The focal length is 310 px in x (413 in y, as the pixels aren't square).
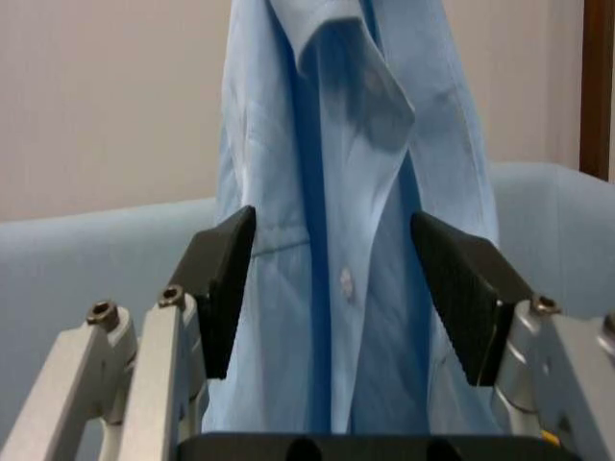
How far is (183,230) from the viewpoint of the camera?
1.762 feet

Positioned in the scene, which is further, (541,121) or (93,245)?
(541,121)

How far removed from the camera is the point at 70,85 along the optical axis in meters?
0.575

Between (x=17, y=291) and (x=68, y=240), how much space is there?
94 mm

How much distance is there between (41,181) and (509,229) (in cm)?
91.3

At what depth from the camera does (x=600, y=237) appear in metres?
0.565

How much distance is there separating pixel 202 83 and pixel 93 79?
197 millimetres

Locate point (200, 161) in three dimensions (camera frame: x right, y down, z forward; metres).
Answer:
(-0.212, -0.108, 0.631)

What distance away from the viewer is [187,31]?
603 millimetres

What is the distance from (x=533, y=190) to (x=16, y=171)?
1.003 meters

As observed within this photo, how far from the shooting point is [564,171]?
632 mm

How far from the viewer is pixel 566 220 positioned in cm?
61.2

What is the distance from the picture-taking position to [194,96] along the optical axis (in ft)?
2.023

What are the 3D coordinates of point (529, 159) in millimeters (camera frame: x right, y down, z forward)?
(559, -136, 766)

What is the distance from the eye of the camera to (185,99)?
614mm

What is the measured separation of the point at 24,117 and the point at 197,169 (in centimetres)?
30.9

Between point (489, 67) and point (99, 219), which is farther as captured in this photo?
point (489, 67)

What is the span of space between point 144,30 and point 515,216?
77.9cm

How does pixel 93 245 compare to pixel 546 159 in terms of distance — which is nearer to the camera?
pixel 93 245

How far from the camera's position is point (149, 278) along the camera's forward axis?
52.6 cm

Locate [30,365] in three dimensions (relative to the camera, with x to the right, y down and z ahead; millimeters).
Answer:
(-450, 163, 506)
